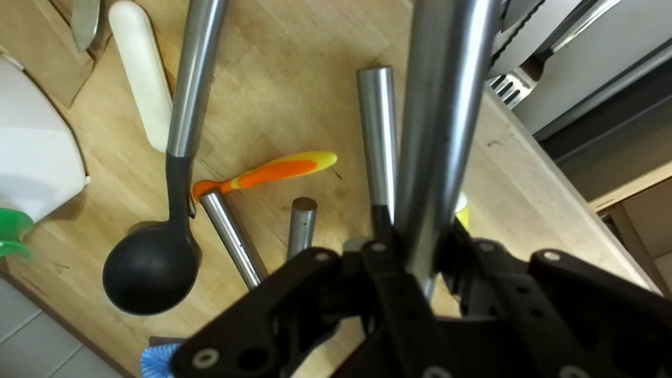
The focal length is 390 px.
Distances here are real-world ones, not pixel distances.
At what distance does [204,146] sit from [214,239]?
0.102 metres

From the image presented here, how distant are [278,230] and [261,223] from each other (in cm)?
1.7

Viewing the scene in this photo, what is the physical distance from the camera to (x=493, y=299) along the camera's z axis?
99 mm

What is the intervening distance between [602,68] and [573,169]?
0.317 ft

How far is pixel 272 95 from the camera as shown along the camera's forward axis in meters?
0.273

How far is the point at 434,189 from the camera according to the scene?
0.407 feet

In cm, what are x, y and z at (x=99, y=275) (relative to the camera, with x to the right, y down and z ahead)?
(-29.1, 10.4, 47.1)

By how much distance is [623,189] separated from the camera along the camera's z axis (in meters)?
0.328

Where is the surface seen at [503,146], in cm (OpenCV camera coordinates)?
(10.2, -2.8, 23.8)

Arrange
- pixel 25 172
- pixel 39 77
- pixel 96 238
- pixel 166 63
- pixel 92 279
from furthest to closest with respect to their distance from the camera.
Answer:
pixel 92 279, pixel 96 238, pixel 39 77, pixel 25 172, pixel 166 63

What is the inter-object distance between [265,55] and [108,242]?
30.8 centimetres

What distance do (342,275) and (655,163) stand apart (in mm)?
332

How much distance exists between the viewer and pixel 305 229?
284mm

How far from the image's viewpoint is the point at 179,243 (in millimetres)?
376

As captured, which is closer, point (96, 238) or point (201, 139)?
point (201, 139)

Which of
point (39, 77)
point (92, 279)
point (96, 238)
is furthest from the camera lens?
point (92, 279)

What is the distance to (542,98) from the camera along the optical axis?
1.268ft

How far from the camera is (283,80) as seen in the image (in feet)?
0.869

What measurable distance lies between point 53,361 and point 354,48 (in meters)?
0.660

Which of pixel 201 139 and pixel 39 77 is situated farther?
pixel 39 77

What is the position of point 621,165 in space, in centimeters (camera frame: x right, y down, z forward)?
(25.3, -2.2, 34.4)

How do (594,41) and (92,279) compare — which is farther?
(92,279)

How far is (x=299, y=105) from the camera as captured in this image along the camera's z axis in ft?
0.888
